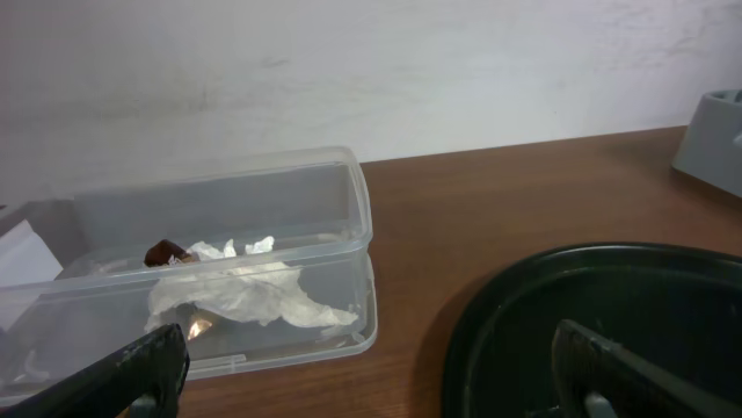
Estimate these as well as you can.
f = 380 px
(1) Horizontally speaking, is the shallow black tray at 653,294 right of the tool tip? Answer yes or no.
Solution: yes
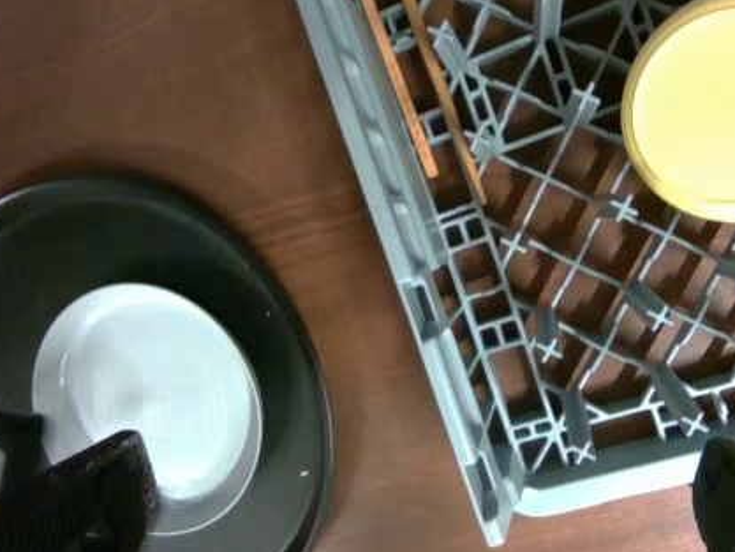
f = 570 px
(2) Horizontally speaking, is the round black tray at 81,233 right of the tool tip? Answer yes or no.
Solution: no
